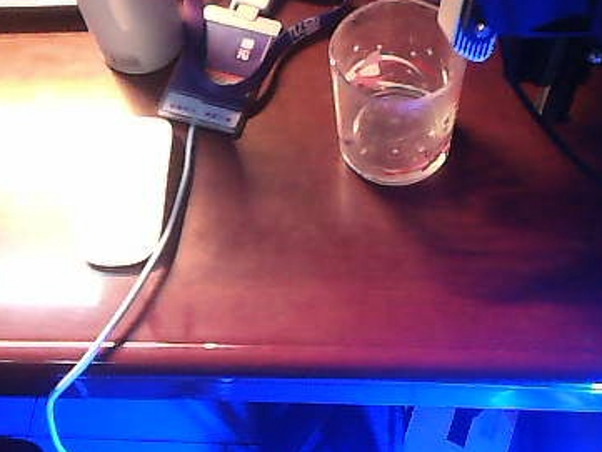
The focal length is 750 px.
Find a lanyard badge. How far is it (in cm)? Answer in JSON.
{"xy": [232, 45], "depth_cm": 55.3}
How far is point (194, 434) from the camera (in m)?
1.340
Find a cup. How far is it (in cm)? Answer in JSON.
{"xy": [396, 67], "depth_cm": 47.8}
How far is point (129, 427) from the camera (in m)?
1.354
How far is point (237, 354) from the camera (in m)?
0.445
